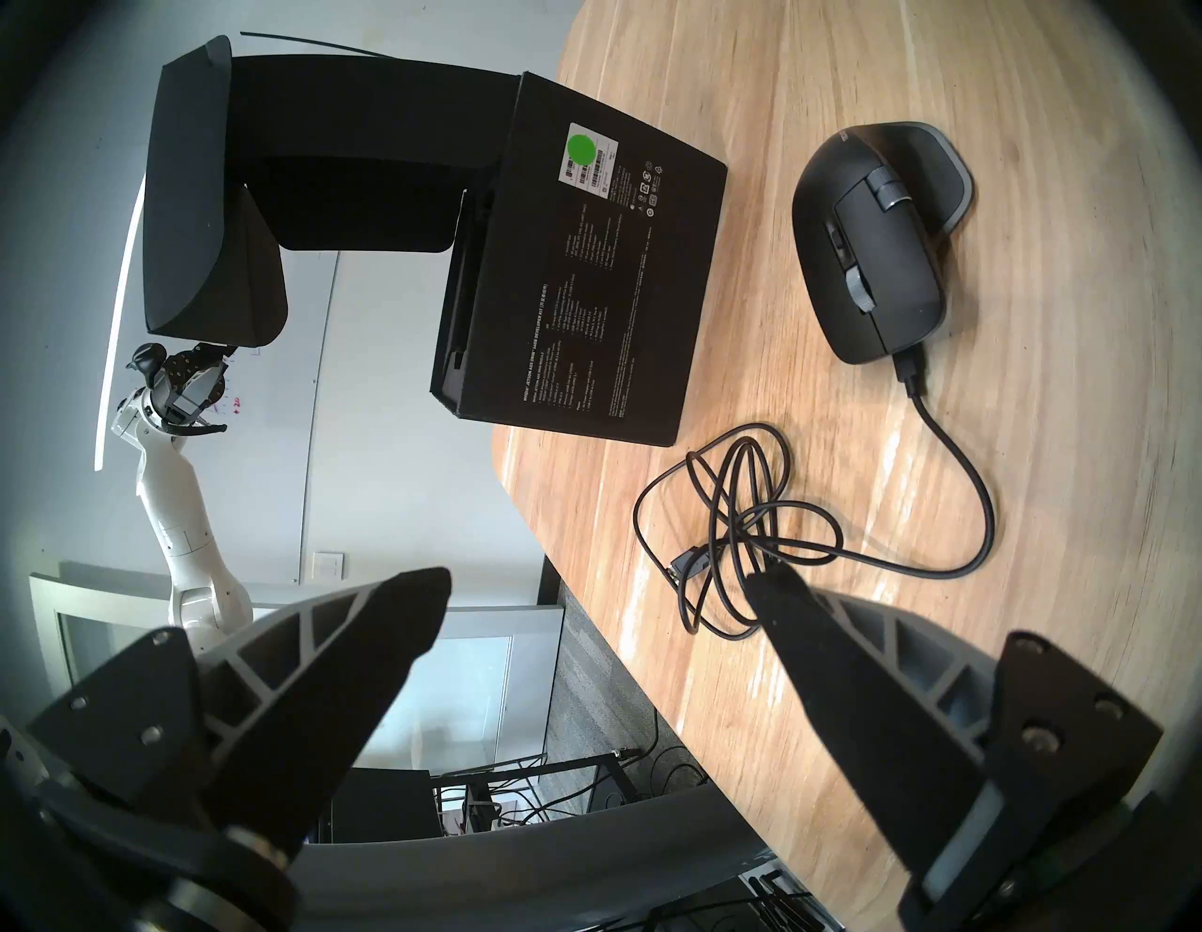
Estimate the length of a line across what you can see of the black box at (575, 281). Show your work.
True size ≈ 20.7 cm
Edge pixels: (547, 429), (610, 107)
Size in the image = √((610 − 547)² + (429 − 107)²) = 328 px
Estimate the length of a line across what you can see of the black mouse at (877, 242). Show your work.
True size ≈ 6.3 cm
Edge pixels: (797, 251), (945, 235)
Size in the image = √((945 − 797)² + (251 − 235)²) = 149 px
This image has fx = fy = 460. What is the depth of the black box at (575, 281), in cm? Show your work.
Distance = focal length × true size ÷ size in the image = 460 × 20.7 ÷ 328 = 29.0 cm
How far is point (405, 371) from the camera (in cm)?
195.1
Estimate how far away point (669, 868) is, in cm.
40.8
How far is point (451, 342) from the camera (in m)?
0.401
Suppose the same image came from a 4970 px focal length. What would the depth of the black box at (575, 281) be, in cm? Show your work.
Distance = focal length × true size ÷ size in the image = 4970 × 20.7 ÷ 328 = 313.7 cm
